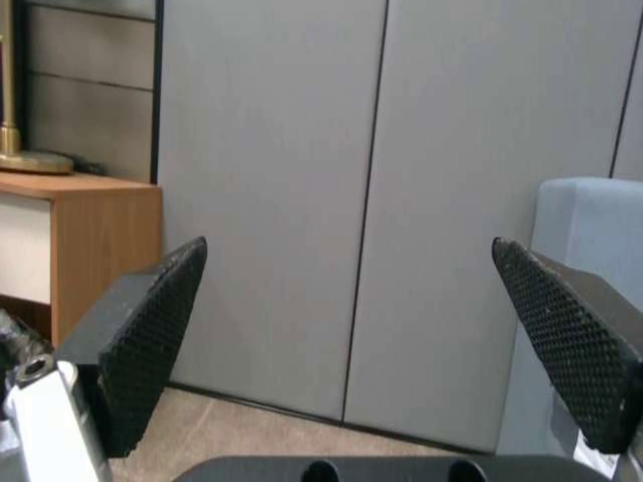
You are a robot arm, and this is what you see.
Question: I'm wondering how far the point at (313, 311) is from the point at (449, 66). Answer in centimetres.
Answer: 55.9 centimetres

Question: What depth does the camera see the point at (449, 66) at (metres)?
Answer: 0.733 metres

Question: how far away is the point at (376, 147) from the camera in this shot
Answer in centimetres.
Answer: 79.1 centimetres

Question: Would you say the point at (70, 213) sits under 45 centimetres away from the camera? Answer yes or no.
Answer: No

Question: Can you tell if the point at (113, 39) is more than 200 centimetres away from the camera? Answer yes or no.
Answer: No

